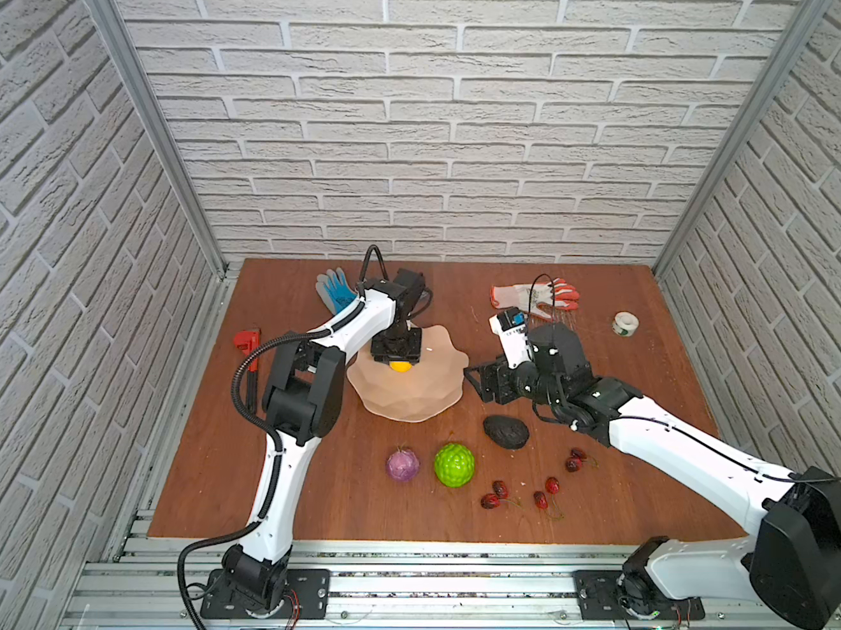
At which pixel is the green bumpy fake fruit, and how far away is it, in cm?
(454, 464), 83.2 cm
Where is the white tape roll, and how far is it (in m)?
(624, 322), 1.101 m
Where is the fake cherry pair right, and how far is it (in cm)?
(576, 456), 89.6 cm
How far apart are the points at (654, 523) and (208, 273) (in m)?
1.178
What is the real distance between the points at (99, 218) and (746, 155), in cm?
126.8
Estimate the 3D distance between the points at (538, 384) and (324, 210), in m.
0.715
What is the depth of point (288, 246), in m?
1.235
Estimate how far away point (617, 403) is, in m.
0.588
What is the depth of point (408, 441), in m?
0.935
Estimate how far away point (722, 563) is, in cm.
53.0
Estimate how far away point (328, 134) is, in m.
0.994
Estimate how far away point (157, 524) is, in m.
0.831
